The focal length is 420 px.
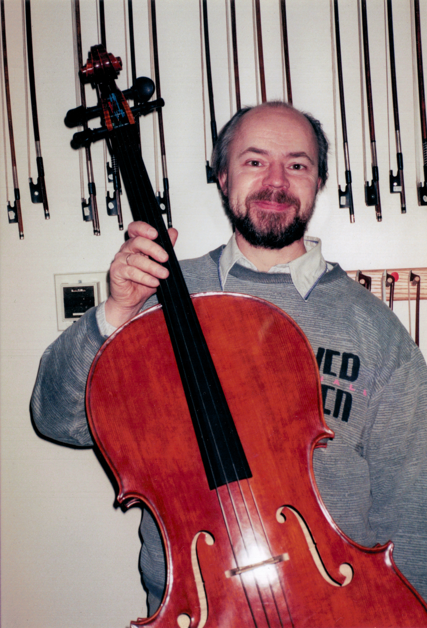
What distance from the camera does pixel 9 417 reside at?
1.45 metres

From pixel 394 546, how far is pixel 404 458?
203 millimetres

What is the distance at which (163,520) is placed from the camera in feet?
2.18

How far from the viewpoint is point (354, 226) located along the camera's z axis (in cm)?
144

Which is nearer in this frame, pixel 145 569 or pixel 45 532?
pixel 145 569

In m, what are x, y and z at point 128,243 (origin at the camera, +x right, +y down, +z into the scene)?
(-0.17, -0.15, 0.86)

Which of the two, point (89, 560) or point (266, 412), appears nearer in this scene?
point (266, 412)

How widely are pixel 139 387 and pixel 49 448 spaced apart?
2.87 ft

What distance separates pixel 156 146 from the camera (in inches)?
56.5

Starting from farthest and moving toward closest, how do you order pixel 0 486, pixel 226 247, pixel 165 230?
pixel 0 486, pixel 226 247, pixel 165 230

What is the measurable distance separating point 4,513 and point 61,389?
0.81 metres

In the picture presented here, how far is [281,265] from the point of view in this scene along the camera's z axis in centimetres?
113

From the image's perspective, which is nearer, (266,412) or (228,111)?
(266,412)

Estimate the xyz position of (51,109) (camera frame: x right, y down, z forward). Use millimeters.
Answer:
(-557, -706, 1443)

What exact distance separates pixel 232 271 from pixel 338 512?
2.11ft

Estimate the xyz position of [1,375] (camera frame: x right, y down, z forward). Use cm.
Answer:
(-73, 21, 145)

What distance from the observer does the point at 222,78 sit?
1.42 meters

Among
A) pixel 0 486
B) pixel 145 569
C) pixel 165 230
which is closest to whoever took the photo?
pixel 165 230

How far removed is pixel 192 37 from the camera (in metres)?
1.42

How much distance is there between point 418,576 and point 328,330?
581 mm

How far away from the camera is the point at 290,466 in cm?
69

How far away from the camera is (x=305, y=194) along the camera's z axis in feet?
3.79

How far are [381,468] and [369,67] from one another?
1.25 m
